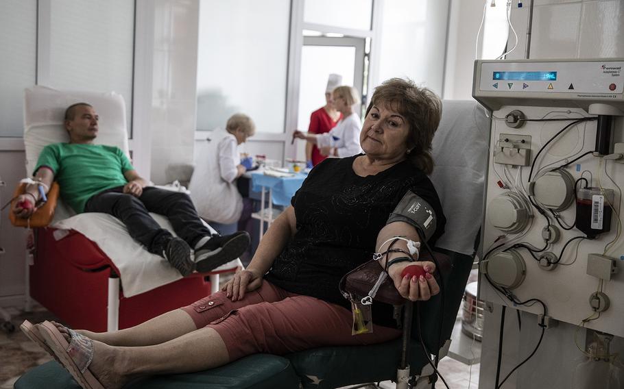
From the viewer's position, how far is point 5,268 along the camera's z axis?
3469 mm

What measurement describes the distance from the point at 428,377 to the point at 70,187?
6.79 feet

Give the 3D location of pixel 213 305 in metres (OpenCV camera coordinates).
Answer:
(-0.27, 0.30, 1.82)

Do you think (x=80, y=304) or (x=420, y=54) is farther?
(x=420, y=54)

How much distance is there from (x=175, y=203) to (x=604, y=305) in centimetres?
199

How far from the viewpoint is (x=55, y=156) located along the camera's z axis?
3.23 meters

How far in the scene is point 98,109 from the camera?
3473 millimetres

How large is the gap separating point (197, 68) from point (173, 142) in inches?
32.2

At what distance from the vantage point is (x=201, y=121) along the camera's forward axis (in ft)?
16.8

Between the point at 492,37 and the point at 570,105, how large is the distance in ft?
12.6

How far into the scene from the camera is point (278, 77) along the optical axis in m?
5.61

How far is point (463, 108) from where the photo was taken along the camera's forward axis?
81.3 inches

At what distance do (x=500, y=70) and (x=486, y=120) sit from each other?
22cm

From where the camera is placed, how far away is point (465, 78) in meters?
6.98

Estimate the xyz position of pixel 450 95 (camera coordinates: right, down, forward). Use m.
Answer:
(1.49, -1.07, 7.14)

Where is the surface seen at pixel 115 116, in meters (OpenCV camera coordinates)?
(-1.05, -0.42, 3.55)

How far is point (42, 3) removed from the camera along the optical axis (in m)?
3.56

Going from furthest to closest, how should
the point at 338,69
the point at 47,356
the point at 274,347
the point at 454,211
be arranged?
1. the point at 338,69
2. the point at 47,356
3. the point at 454,211
4. the point at 274,347

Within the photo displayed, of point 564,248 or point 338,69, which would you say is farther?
point 338,69

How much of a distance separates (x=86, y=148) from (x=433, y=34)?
4.49 metres

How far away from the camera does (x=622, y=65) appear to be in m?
1.60

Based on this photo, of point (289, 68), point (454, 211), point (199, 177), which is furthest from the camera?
point (289, 68)

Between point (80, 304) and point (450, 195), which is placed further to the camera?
point (80, 304)
